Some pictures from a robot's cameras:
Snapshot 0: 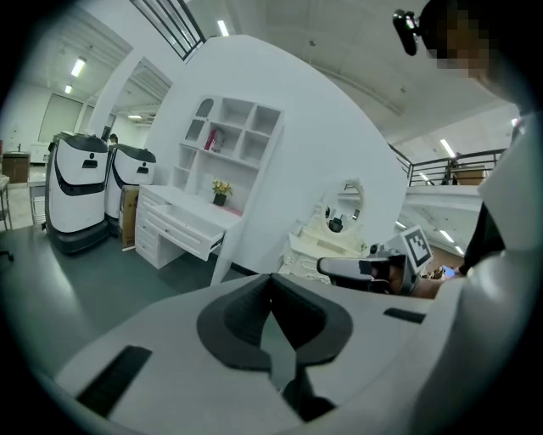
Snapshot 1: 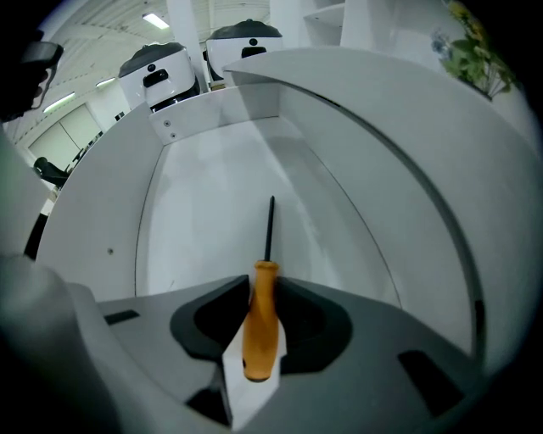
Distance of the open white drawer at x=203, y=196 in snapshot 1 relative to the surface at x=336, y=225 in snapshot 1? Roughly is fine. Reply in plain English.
That's roughly 0.2 m.

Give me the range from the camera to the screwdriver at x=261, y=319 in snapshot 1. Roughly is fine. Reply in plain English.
Roughly 0.1 m from the viewpoint.

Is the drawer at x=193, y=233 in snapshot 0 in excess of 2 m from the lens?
No.

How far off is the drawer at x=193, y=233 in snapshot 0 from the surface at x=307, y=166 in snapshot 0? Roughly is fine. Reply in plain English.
About 1.3 m.

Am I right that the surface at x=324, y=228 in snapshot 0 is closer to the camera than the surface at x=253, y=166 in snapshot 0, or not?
No.

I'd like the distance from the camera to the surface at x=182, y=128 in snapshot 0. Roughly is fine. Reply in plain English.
The camera is 1.4 m from the surface at x=182, y=128 in snapshot 0.

